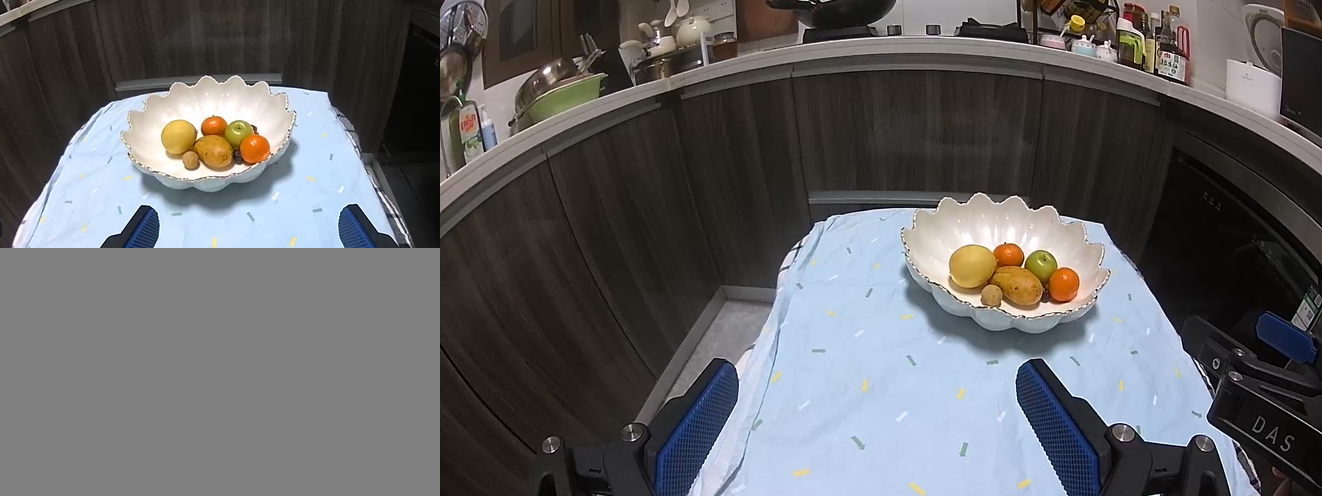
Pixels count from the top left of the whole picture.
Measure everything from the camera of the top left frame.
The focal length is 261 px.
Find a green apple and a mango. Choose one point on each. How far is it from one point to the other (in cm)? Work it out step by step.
Green apple: pixel (238, 133), depth ≈ 41.0 cm
Mango: pixel (213, 152), depth ≈ 38.6 cm
Difference in the image plane ≈ 4.6 cm
Depth difference = 41.0 - 38.6 = 2.4 cm
Distance = sqrt(difference in the image plane^2 + depth difference^2) = sqrt(4.6^2 + 2.4^2) = 5.2 cm
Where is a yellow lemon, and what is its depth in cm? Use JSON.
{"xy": [179, 137], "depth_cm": 40.3}
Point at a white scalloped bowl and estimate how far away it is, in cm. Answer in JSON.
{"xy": [210, 98], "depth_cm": 52.5}
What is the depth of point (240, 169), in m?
0.400
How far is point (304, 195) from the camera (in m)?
0.358
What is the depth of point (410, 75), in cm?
67.8
